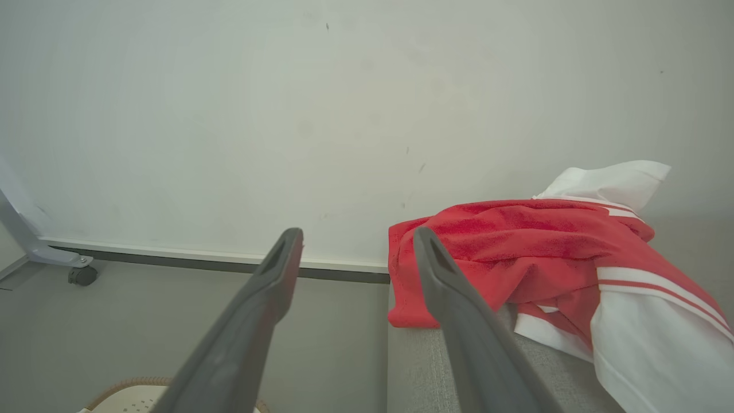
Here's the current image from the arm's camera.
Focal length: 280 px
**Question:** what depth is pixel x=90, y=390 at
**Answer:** About 53.7 centimetres

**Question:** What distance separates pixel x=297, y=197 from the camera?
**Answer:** About 64.0 centimetres

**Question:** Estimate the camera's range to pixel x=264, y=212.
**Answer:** About 67.4 centimetres

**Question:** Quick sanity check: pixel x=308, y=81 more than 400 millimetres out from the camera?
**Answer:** Yes

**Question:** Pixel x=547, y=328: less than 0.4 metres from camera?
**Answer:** Yes

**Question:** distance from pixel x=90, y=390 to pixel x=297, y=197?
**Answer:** About 58.9 centimetres

